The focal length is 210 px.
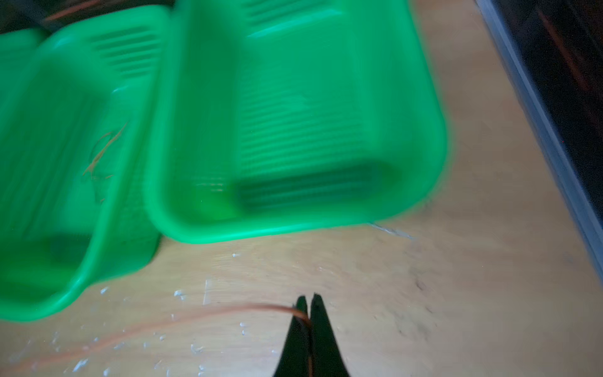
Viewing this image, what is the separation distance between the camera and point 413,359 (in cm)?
19.5

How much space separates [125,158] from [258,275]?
183mm

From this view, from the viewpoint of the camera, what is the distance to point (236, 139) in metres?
0.31

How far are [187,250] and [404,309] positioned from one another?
0.27 metres

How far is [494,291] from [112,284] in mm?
455

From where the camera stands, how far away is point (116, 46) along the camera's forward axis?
34.2 cm

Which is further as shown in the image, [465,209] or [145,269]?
[145,269]

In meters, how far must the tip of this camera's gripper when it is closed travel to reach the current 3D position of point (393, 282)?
0.16

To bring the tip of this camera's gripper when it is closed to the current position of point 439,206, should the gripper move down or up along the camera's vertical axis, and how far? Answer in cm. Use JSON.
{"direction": "up", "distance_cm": 3.0}

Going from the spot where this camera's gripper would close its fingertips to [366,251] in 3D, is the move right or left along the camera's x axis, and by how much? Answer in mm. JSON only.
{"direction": "right", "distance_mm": 66}

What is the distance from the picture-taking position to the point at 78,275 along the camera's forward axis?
0.609 ft

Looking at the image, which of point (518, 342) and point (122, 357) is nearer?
point (518, 342)

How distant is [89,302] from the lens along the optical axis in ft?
0.95

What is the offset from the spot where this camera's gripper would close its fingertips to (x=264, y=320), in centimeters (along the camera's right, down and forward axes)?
(-4.7, 9.0, 13.9)

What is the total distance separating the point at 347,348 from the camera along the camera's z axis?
20.9cm

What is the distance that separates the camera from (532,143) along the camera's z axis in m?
0.22

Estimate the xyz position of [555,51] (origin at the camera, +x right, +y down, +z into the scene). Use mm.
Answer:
(280, -143, 238)

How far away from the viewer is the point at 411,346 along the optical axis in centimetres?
19.9

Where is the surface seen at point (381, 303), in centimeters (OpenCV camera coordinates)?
(7.5, 11.2, 21.4)

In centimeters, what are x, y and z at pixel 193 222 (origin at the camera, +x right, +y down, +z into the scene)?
(-10.1, 3.0, 18.6)

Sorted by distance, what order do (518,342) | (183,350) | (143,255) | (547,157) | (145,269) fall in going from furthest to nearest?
(145,269) > (143,255) > (183,350) > (547,157) > (518,342)

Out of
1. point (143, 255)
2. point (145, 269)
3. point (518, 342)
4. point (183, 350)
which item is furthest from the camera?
point (145, 269)

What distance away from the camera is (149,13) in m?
0.30

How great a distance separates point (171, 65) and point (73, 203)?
0.959 ft

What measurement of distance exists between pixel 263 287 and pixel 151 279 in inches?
6.32

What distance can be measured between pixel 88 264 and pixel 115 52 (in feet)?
1.12
